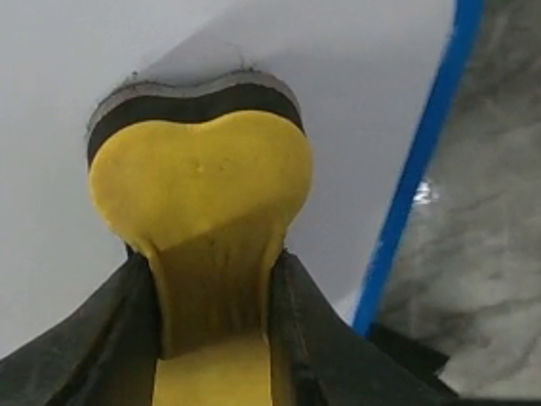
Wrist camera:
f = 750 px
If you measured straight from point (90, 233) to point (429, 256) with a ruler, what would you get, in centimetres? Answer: 9.2 cm
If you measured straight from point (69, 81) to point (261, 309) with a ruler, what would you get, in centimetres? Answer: 5.4 cm
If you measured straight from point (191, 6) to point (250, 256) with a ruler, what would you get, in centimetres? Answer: 4.4 cm
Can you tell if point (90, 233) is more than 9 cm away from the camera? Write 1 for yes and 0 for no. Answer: 1
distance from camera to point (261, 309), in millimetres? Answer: 139 mm
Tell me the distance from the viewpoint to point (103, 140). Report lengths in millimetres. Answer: 118 mm
